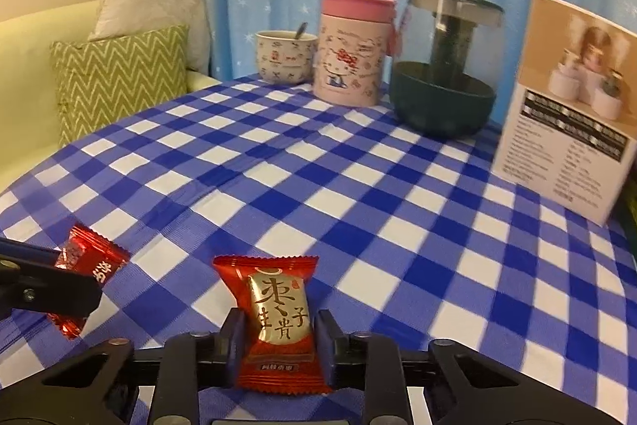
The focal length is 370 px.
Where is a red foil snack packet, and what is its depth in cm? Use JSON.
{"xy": [268, 288], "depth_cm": 13.2}
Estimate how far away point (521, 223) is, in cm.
24.7
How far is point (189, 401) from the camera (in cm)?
6.4
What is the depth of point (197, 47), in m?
1.06
